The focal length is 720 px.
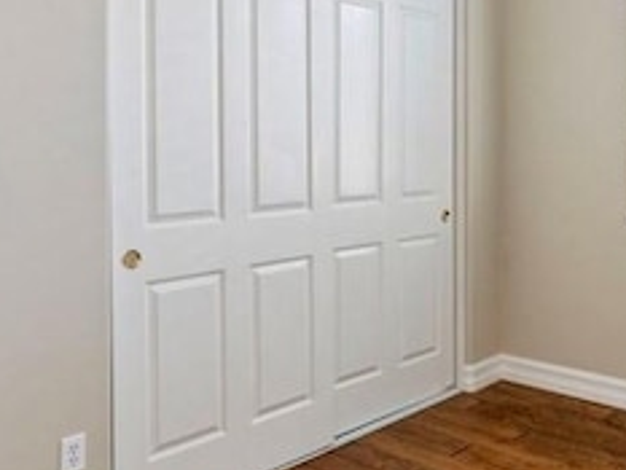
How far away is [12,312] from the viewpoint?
242 centimetres

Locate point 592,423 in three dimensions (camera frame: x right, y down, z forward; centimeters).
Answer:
(128, 86, 321)

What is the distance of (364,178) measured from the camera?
128 inches

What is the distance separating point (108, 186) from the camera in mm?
2539

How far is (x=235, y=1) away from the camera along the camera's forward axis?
8.97 ft

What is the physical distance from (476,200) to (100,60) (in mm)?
1965

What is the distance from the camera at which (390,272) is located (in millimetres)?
3439

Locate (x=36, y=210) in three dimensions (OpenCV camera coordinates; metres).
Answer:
(-0.76, -0.09, 2.41)

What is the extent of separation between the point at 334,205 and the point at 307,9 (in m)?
0.83

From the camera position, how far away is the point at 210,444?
9.54 ft

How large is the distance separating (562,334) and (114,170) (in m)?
2.24

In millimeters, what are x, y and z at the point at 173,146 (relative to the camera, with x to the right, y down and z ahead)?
(-443, -321, 2673)

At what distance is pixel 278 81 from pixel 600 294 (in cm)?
183

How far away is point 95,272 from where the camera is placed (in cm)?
254

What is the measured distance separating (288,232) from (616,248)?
154cm

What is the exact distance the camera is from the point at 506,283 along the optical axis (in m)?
3.82

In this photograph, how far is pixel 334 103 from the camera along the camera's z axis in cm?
310

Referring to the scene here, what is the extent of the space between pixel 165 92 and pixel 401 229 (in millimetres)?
1311
